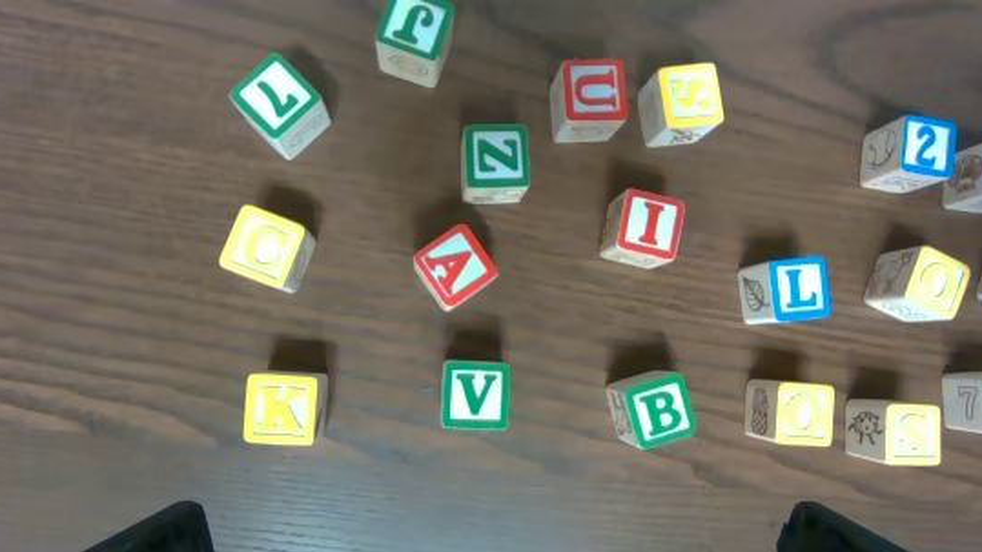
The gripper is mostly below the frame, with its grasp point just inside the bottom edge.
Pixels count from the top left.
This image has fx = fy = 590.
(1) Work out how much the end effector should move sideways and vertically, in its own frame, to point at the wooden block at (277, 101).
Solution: 9.5 cm left; 4.7 cm up.
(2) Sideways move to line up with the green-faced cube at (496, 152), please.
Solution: 0.3 cm right.
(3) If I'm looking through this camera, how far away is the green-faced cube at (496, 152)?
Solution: 27.5 cm.
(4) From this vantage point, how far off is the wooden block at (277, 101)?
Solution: 26.4 cm.
